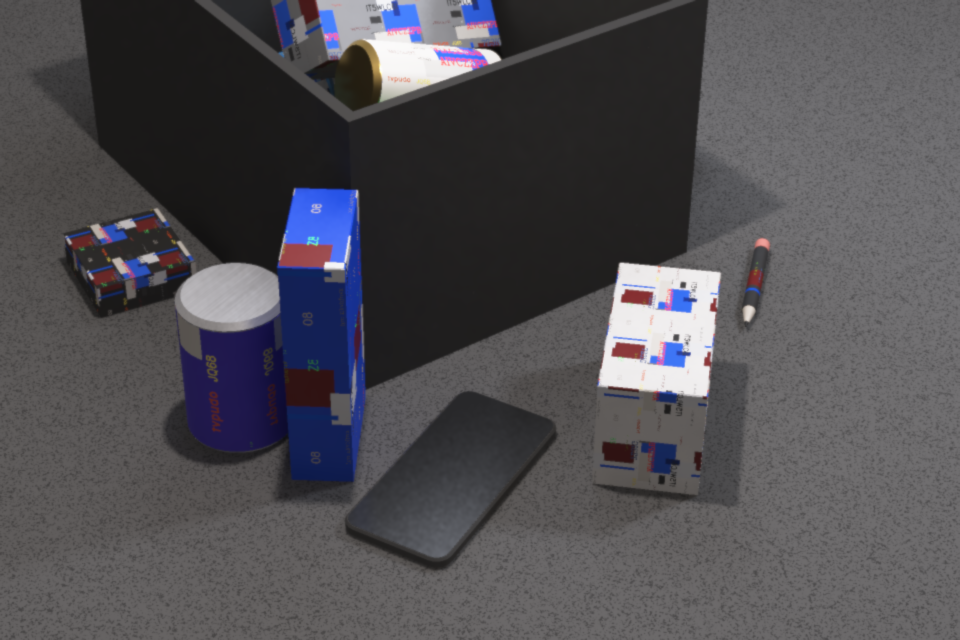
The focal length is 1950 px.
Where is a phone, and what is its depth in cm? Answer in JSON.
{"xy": [450, 479], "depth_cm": 127.9}
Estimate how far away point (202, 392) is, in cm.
128.2
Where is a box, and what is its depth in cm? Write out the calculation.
Location: (655, 379)
Edge pixels: (600, 372), (709, 383)
Size in pixels = √((709 − 600)² + (383 − 372)²) = 110 px
Real size ≈ 6.9 cm
Depth = focal length × real size ÷ size in pixels = 1950 × 6.9 ÷ 110 = 122.3 cm
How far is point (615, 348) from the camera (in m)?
1.270
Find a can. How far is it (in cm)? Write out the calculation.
Location: (232, 357)
Edge pixels: (224, 264), (237, 452)
Size in pixels = √((237 − 224)² + (452 − 264)²) = 188 px
Real size ≈ 12.6 cm
Depth = focal length × real size ÷ size in pixels = 1950 × 12.6 ÷ 188 = 130.7 cm
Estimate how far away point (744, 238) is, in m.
1.520
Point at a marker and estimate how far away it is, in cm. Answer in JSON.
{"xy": [755, 280], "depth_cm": 145.6}
